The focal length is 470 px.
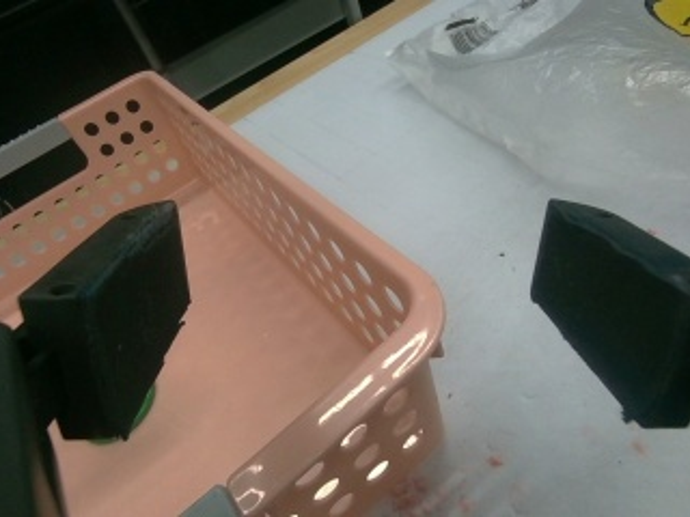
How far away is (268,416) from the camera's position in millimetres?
198

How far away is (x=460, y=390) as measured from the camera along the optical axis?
183 millimetres

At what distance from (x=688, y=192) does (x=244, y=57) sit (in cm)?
167.6

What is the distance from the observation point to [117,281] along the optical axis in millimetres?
76

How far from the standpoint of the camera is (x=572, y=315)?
0.312 ft

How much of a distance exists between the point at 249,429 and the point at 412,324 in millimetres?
119

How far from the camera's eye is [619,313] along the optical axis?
8.2cm

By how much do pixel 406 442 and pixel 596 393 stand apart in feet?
0.24

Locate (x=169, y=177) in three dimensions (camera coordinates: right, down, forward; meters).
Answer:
(-0.126, -0.058, 0.333)

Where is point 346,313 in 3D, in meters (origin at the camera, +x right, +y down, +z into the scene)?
(0.000, 0.023, 0.197)

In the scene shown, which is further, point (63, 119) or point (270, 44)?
point (270, 44)

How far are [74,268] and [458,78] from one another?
32.7 cm

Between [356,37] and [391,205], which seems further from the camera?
[356,37]

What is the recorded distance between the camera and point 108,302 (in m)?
0.07

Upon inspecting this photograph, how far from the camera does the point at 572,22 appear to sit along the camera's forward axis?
33.5 cm

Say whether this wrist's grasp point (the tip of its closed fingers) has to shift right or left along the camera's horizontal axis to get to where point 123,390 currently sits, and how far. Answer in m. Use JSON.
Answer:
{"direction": "left", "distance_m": 0.040}

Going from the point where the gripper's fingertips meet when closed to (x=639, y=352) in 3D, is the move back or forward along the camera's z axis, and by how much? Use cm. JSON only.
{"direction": "back", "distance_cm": 3.0}

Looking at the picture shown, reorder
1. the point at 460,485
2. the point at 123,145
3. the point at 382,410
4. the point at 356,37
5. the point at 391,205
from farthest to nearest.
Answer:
1. the point at 356,37
2. the point at 123,145
3. the point at 391,205
4. the point at 460,485
5. the point at 382,410

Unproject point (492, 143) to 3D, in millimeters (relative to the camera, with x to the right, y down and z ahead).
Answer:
(89, -69, 283)

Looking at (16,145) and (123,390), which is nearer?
(123,390)

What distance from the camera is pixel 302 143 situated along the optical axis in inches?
13.60

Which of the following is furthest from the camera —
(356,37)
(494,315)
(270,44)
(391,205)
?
(270,44)

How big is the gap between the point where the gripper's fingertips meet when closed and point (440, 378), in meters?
0.10

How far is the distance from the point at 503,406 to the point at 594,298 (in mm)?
100

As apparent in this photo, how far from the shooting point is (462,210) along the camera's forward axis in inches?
9.88

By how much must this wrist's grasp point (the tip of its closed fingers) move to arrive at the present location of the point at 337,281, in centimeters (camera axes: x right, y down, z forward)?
(-0.6, 1.3, 7.0)

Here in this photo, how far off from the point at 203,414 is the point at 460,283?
0.430 feet
